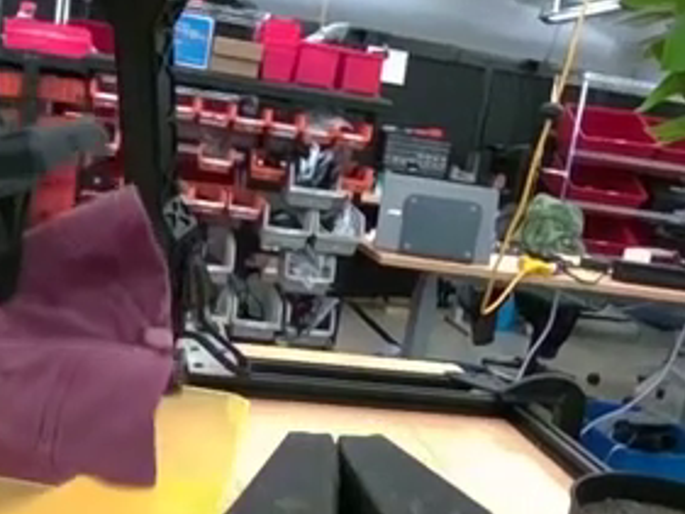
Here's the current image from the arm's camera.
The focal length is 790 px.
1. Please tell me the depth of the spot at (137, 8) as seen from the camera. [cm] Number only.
59
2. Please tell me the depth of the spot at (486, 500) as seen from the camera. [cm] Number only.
62
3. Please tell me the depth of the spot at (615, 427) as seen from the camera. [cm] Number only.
315
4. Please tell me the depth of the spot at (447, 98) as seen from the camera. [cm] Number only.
505
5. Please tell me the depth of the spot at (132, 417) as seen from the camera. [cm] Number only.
39
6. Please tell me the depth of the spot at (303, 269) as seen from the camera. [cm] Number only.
238
